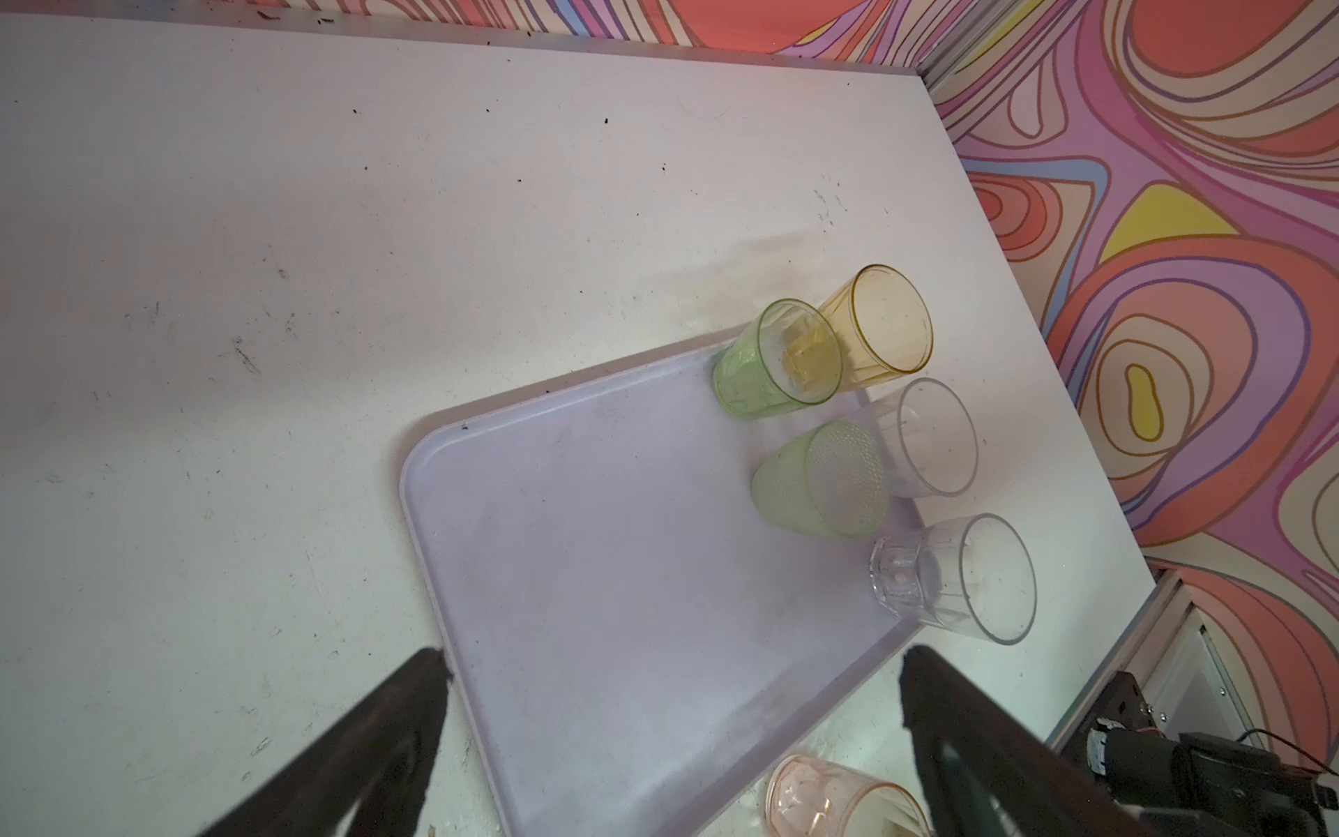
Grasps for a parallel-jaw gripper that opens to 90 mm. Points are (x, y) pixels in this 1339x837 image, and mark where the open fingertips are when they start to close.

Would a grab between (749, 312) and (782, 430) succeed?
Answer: Yes

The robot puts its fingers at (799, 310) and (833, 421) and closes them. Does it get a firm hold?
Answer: No

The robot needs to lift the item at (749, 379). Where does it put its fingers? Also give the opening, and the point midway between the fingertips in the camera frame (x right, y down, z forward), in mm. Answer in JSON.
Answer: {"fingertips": [[736, 321], [805, 417]], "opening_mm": 87, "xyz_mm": [75, -29, 355]}

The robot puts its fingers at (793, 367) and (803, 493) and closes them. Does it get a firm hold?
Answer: No

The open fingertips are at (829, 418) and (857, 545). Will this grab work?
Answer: Yes

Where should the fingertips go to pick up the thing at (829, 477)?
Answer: [[808, 422], [835, 550]]

